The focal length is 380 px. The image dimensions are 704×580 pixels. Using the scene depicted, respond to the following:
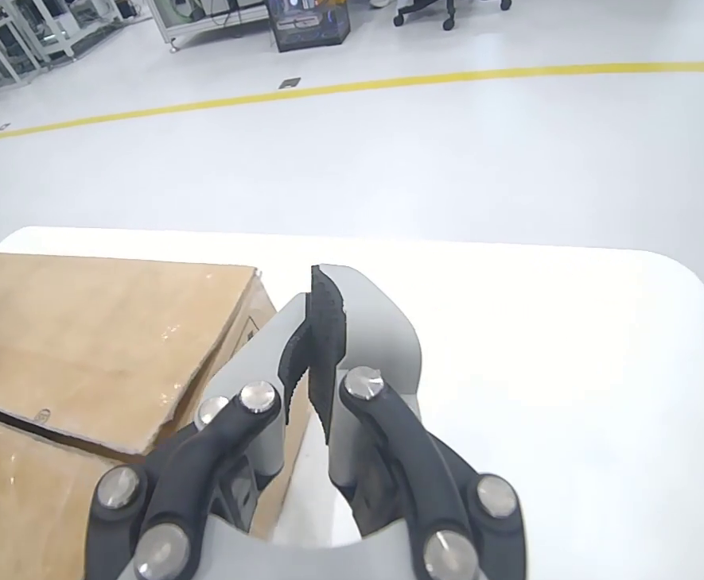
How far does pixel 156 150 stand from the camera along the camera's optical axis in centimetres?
201.7

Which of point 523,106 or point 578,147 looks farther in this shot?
point 523,106

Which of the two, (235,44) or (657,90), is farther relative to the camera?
(235,44)

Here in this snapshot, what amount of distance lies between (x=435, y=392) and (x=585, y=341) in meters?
0.133

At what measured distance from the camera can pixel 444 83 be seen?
1876mm

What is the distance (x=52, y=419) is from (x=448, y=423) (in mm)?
264

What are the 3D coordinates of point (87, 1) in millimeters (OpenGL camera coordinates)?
(-2821, 3111, -3712)

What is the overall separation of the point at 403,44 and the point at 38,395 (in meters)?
2.559

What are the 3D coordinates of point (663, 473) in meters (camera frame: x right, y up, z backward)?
(0.211, -0.125, -0.259)

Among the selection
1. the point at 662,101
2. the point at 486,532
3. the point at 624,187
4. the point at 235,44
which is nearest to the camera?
the point at 486,532

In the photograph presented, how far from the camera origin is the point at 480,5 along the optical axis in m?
2.378

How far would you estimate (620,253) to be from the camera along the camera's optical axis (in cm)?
37.3

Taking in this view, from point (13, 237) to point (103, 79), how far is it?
3.224 m

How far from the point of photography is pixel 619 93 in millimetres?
1590

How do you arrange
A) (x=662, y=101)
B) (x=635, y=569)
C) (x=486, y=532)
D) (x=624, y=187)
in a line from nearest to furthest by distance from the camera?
(x=486, y=532) < (x=635, y=569) < (x=624, y=187) < (x=662, y=101)

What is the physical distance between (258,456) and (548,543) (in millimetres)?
255

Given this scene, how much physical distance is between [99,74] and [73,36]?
1009mm

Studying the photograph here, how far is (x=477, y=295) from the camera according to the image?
374 mm

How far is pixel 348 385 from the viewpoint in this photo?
0.088 metres

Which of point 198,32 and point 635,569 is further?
point 198,32

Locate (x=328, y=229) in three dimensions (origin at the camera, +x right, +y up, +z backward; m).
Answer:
(-0.093, 0.215, -1.387)

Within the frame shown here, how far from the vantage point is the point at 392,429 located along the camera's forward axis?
79 millimetres

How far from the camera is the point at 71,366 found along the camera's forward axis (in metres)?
0.194
